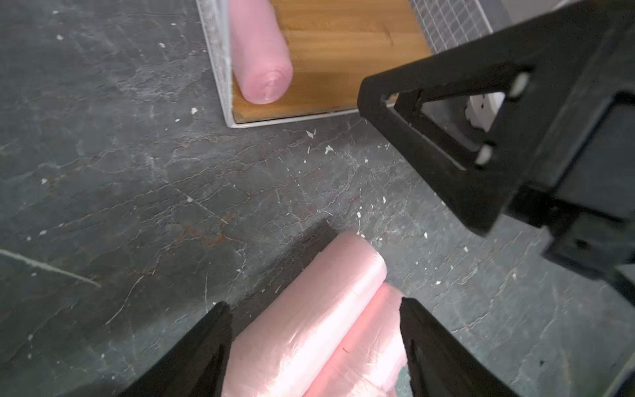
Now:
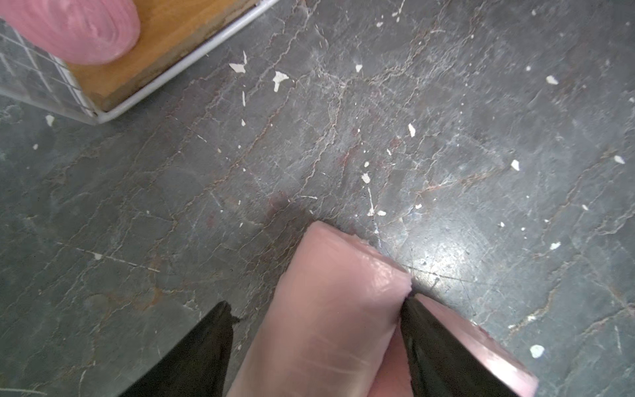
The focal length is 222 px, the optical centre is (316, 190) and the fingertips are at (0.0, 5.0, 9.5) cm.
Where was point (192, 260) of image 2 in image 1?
[252, 224]
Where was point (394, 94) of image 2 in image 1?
[379, 180]
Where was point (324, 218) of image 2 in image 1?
[333, 227]
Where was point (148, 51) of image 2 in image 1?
[274, 108]
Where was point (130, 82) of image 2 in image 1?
[259, 117]
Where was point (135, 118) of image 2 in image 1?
[246, 133]
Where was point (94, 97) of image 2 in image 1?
[236, 114]
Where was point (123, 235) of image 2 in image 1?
[213, 193]
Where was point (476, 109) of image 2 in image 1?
[413, 202]
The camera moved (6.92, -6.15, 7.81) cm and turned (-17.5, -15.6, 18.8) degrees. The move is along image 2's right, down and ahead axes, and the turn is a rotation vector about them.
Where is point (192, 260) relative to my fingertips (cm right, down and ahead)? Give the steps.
In image 1: (252, 224)
Lens distortion: small
With the camera's turn undone = (252, 224) rotated by (17.5, 15.6, -18.8) degrees = (317, 165)
Shift in x = 317 - 192 = 125 px
Pixels from centre = 317 - 316 = 1 px
Depth = (focal length · move right - pixels from centre · move ahead) / shift = (222 · 6.92 - 1 · 7.81) / 125 = (1536.24 - 7.81) / 125 = 1528.43 / 125 = 12.2 cm
Right of the camera ≈ -6.8 cm
Down from the camera ≈ 3.6 cm
From the fingertips = (right, down, depth) - fingertips = (-6.8, 3.6, 12.2) - (0.0, 5.0, 9.5) = (-6.8, -1.4, 2.7) cm
Between the fingers? no
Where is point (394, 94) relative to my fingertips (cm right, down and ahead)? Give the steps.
In image 1: (379, 180)
Lens distortion: small
With the camera's turn undone = (379, 180) rotated by (17.5, 15.6, -18.8) degrees = (439, 67)
Shift in x = 439 - 394 = 45 px
Pixels from centre = 439 - 316 = 123 px
Depth = (focal length · move right - pixels from centre · move ahead) / shift = (222 · 6.92 - 123 · 7.81) / 45 = (1536.24 - 960.63) / 45 = 575.61 / 45 = 12.8 cm
Right of the camera ≈ 4.5 cm
Down from the camera ≈ -5.2 cm
From the fingertips = (right, down, depth) - fingertips = (4.5, -5.2, 12.8) - (0.0, 5.0, 9.5) = (4.5, -10.2, 3.3) cm
Between the fingers? no
